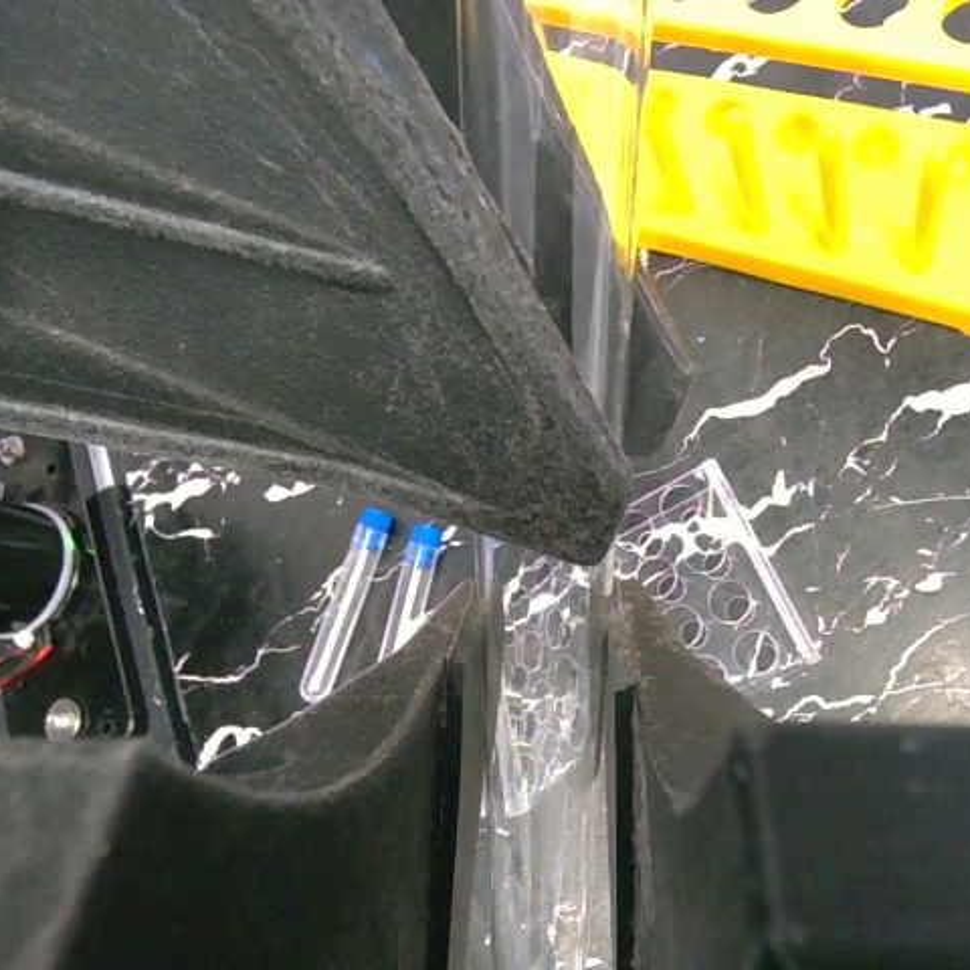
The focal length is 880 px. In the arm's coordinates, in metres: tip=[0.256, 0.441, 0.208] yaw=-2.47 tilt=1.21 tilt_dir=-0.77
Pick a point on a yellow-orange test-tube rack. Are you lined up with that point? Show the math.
Yellow-orange test-tube rack: pixel (880, 207)
Going straight down, the gripper lands at: (547, 597)
Gap right in the image ≈ 0.072 m
Gap up in the image ≈ 0.175 m
Image right, in the arm's axes = (cos(yaw), sin(yaw)) = (cos(-2.47), sin(-2.47)) = (-0.783, -0.622)
Image up, in the arm's axes = (-sin(yaw), cos(yaw)) = (0.622, -0.783)
Move = gap right · image right + gap up · image up = 0.072 · (-0.783, -0.622) + 0.175 · (0.622, -0.783) = (0.052, -0.182) m
Target = tip + move = (0.256, 0.441) + (0.052, -0.182) = (0.308, 0.259) m
Length of the move = √(0.052² + (-0.182)²) = 0.189 m
Lined up (within 0.02 m)? 0.189 ≥ 0.02, so no
